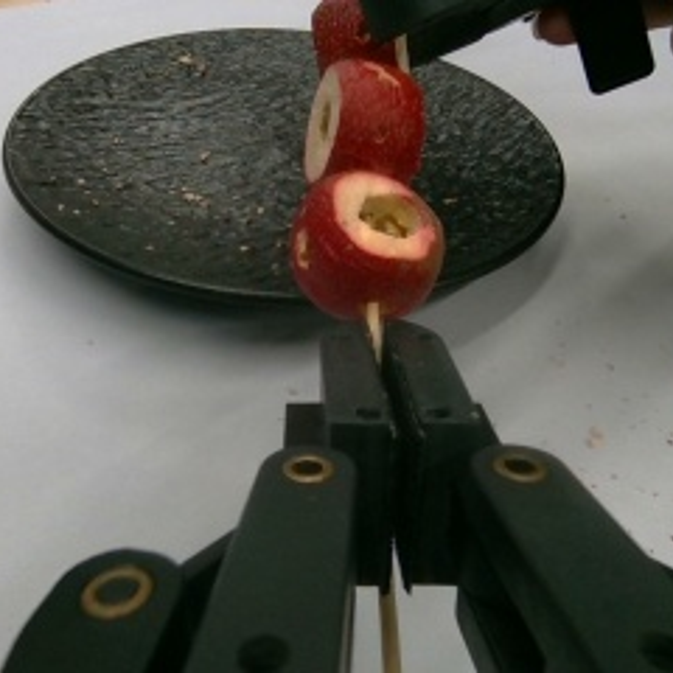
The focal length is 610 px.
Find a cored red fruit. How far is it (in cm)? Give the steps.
Position in the image: (365, 231)
Edges: (365, 172), (365, 309)
Apparent span = 309 - 172 = 137 px
True span: about 2.4 cm
Depth = focal length * true span / apparent span = 610 * 2.4 / 137 = 10.7 cm
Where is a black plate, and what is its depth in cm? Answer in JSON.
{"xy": [152, 152], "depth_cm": 23.8}
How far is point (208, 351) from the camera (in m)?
0.18
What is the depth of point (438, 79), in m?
0.29
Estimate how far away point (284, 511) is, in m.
0.06
